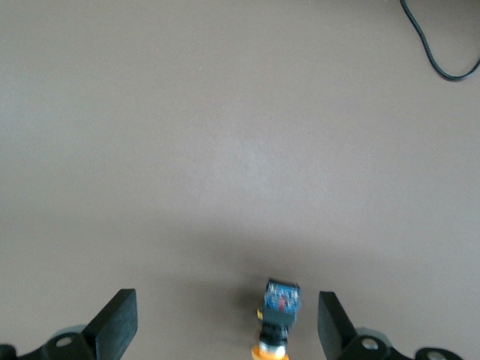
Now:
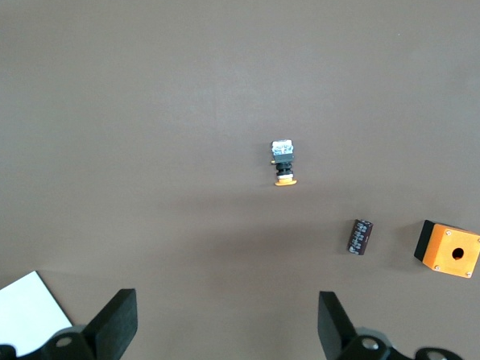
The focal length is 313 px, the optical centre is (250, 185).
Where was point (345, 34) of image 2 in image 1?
[435, 153]
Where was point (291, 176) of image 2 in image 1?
[281, 351]
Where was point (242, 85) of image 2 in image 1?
[253, 176]
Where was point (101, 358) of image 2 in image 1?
on the gripper
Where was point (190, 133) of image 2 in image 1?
[149, 219]
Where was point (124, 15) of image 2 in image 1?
[122, 26]
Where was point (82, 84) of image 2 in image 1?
[26, 96]
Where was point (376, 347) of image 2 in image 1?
on the gripper
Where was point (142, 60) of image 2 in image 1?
[123, 92]
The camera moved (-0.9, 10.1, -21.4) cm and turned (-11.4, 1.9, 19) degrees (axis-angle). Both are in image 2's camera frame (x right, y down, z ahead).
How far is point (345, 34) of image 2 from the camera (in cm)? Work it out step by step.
In image 1: (435, 153)
Lens distortion: small
Without the rotation = (435, 153) rotated by (11.4, -1.9, -19) degrees = (400, 30)
Shift in x = 400 - 345 = 55 px
Pixels from centre = 400 - 250 = 150 px
Depth = (focal length · move right - pixels from centre · move ahead) / shift = (313 · (-0.9) - 150 · (-21.4)) / 55 = (-281.7 - (-3210)) / 55 = 2928.3 / 55 = 53.2 cm
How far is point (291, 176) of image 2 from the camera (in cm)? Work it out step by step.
In image 1: (281, 351)
Lens distortion: small
Without the rotation = (281, 351) rotated by (11.4, -1.9, -19) degrees = (307, 263)
Shift in y = 263 - 176 = 87 px
Pixels from centre = 263 - 185 = 78 px
Depth = (focal length · move down - pixels from centre · move ahead) / shift = (313 · 10.1 - 78 · (-21.4)) / 87 = (3161.3 - (-1669.2)) / 87 = 4830.5 / 87 = 55.5 cm
